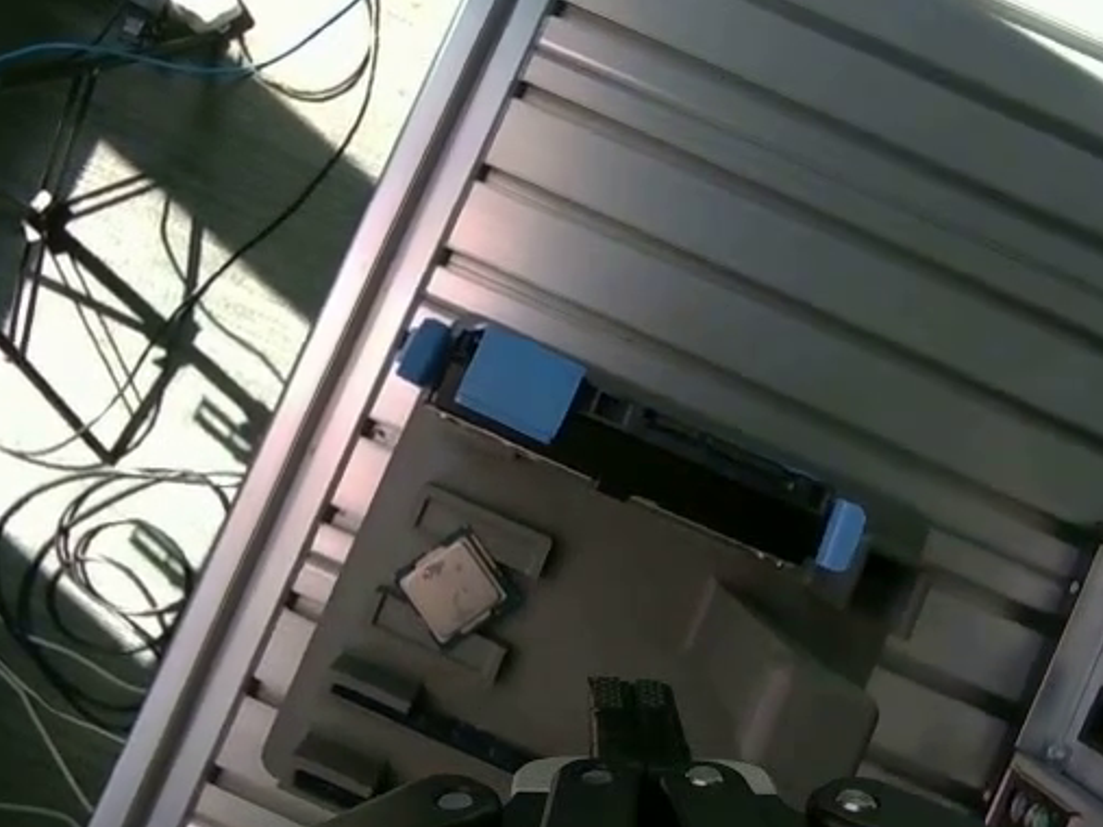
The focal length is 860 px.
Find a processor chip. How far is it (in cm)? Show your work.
Location: (453, 588)
Edges: (418, 614), (492, 561)
Size in the image = √((492 − 418)² + (614 − 561)²) = 91 px
True size ≈ 3.6 cm
Distance = focal length × true size / size in the image = 860 × 3.6 / 91 = 34.0 cm
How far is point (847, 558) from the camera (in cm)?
19.9
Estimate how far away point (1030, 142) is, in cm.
37.1
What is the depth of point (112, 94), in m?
1.209
